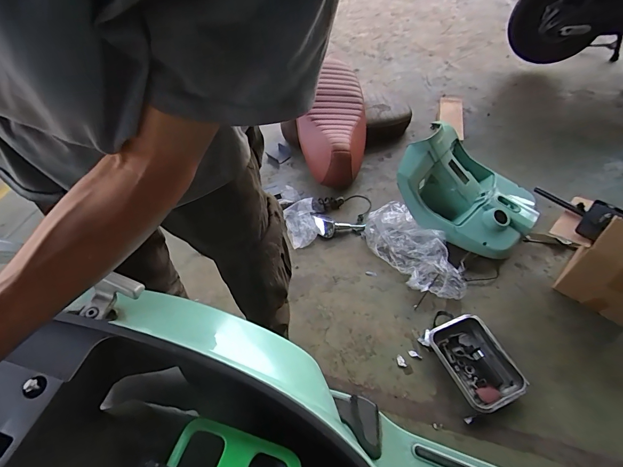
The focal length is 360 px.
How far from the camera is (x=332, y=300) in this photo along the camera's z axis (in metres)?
1.249

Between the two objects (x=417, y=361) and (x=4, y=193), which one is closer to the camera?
(x=417, y=361)

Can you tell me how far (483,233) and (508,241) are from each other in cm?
8.0

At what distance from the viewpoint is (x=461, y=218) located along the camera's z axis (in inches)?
51.17

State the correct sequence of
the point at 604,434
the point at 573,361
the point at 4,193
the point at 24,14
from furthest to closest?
the point at 4,193 → the point at 573,361 → the point at 604,434 → the point at 24,14

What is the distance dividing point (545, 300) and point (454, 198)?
45.0cm

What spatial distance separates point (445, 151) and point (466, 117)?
74.2 centimetres

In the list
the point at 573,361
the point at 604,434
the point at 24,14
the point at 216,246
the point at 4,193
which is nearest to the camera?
the point at 24,14

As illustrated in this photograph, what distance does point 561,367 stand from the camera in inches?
42.14

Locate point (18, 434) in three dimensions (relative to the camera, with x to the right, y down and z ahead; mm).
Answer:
(-282, 194, 343)

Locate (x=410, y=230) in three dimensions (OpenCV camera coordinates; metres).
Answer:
(0.369, -0.013, 1.341)

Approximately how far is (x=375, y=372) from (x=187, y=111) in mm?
1031

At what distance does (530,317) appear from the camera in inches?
46.40

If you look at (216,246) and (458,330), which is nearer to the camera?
(216,246)

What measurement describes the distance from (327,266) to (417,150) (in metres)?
0.535

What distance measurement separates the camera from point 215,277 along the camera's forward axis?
51.73 inches

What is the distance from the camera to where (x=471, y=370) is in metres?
1.050

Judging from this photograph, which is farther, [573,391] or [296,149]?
[296,149]

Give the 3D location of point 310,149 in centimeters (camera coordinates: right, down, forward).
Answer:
(-0.7, -36.6, 155.3)

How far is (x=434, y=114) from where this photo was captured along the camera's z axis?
6.080 feet

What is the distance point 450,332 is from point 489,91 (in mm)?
1526

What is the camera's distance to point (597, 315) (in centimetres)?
110.4

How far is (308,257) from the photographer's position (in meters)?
1.378
